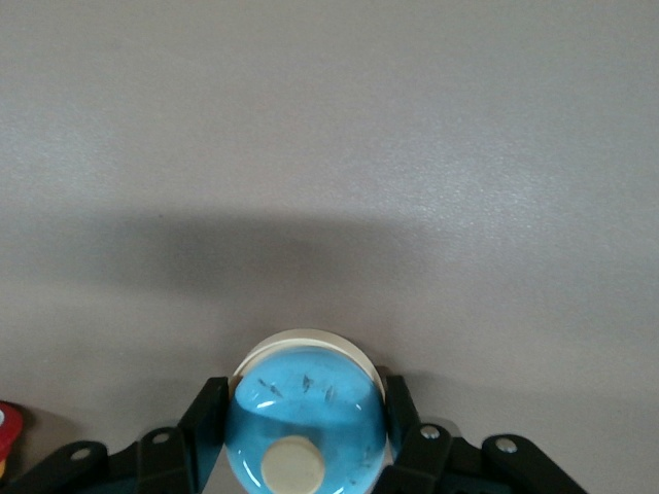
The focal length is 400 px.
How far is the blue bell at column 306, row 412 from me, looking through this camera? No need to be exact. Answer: approximately 128 mm
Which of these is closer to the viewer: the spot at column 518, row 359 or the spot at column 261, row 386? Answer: the spot at column 261, row 386
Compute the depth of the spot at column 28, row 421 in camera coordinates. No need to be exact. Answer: approximately 169 mm
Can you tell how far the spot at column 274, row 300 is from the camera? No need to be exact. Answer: approximately 159 mm
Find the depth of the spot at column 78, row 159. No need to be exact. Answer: approximately 160 mm
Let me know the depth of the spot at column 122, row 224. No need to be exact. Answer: approximately 161 mm
